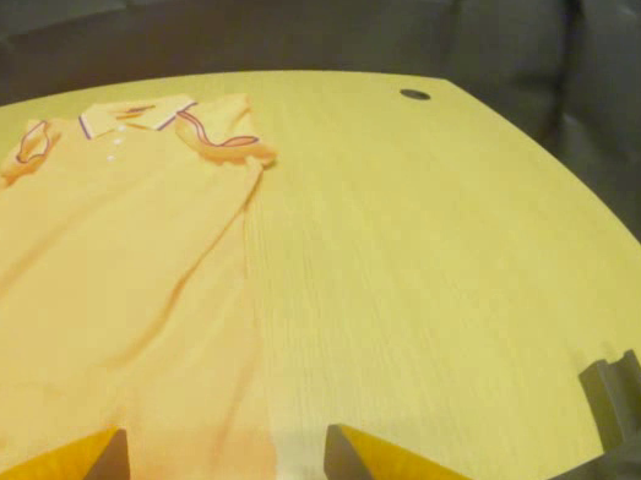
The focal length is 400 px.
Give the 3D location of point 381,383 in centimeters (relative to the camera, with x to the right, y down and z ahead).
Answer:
(4.0, 9.4, 21.5)

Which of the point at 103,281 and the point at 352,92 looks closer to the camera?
the point at 103,281

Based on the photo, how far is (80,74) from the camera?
0.601 metres

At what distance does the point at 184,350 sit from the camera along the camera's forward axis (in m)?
0.214

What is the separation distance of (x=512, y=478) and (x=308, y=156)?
378mm

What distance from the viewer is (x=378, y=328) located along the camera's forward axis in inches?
9.68

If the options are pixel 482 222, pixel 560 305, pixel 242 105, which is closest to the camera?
pixel 560 305

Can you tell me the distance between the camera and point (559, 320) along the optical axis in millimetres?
268

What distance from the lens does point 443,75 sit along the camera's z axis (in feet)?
2.467

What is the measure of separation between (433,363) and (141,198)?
0.926ft

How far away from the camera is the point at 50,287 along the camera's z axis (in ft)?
0.757

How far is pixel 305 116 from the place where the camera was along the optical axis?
0.508 metres

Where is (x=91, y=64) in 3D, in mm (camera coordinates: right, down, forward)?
(-415, -407, 596)

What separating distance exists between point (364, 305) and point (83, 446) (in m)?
0.197

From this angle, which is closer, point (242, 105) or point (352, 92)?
point (242, 105)

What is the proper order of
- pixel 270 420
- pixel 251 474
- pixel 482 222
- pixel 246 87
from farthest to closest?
pixel 246 87, pixel 482 222, pixel 270 420, pixel 251 474

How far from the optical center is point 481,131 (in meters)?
0.532

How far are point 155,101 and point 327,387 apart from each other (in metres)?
0.511

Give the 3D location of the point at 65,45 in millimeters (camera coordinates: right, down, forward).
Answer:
(-458, -452, 555)

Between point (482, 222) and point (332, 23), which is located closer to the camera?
point (482, 222)

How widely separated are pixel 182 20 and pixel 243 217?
1.820ft

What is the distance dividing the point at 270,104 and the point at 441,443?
1.693 feet

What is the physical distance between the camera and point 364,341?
9.36 inches
